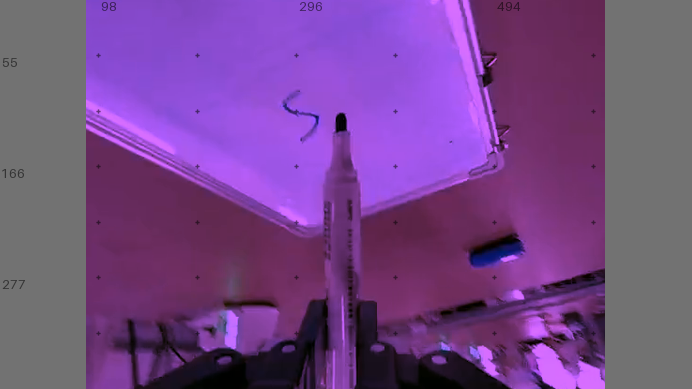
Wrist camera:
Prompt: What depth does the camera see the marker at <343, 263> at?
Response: Approximately 13.5 centimetres

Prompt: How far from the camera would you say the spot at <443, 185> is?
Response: Approximately 46.3 centimetres

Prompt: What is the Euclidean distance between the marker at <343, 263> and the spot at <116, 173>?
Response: Approximately 31.8 centimetres

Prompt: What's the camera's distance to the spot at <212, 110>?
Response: Approximately 30.1 centimetres

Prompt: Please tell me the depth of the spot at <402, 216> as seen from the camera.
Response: Approximately 56.0 centimetres

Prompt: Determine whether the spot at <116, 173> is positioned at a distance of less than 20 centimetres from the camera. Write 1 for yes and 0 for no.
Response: 0

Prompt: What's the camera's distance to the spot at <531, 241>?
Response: Approximately 77.2 centimetres

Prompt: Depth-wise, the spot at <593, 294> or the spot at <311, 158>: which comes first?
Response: The spot at <311, 158>

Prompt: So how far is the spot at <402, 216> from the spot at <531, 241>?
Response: Approximately 38.8 centimetres

